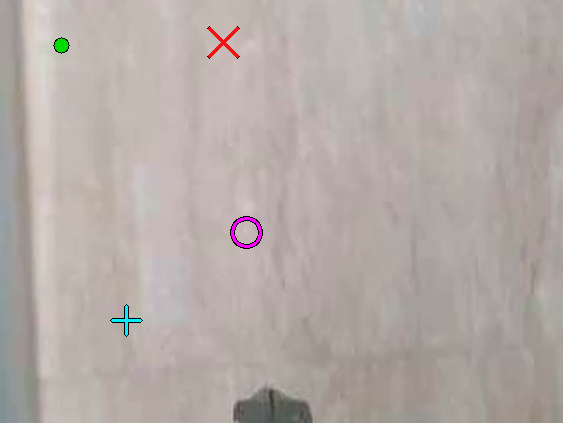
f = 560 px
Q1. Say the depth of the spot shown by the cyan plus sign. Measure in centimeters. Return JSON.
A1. {"estimate_cm": 38.7}

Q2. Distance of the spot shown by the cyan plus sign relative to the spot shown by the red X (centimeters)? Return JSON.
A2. {"estimate_cm": 16.1}

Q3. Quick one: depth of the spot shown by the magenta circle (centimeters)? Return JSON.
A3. {"estimate_cm": 39.1}

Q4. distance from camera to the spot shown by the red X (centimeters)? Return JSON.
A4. {"estimate_cm": 39.4}

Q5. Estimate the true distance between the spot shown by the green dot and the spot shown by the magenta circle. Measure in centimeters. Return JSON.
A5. {"estimate_cm": 16.3}

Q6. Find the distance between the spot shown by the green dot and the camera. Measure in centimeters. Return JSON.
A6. {"estimate_cm": 38.9}

